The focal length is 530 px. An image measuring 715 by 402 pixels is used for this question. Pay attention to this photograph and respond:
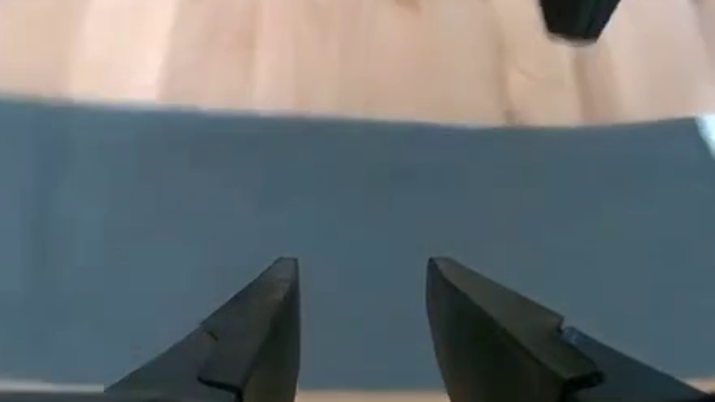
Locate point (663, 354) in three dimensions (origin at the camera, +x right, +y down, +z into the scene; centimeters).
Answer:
(15.0, 7.6, 27.0)

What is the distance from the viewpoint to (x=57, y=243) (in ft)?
0.749

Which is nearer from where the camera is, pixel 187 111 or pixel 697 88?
pixel 187 111

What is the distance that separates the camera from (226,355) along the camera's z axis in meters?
0.064

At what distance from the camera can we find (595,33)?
14.9 centimetres

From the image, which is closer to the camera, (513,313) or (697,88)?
(513,313)

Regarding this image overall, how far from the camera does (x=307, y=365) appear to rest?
232 mm

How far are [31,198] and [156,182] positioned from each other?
0.188 feet

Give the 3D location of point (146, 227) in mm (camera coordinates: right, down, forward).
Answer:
(-99, 13, 239)

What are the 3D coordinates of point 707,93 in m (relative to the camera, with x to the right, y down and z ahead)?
(0.217, -0.067, 0.343)

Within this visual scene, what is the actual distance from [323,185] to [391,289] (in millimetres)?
61

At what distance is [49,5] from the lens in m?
0.272

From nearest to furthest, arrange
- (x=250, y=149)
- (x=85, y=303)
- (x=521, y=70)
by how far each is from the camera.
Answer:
(x=85, y=303)
(x=250, y=149)
(x=521, y=70)

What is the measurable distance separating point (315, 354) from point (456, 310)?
0.157 m

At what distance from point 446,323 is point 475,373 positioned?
1.3 cm

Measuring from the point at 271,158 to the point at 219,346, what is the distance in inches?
8.05

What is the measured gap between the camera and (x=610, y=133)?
31.5cm

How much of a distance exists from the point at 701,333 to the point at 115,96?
0.322 meters

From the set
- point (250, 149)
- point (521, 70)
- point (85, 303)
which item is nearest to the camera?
point (85, 303)

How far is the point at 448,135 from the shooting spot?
0.292 metres

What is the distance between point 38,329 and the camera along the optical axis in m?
0.213

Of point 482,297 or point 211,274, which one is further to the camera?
point 211,274

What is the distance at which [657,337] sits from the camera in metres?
0.272
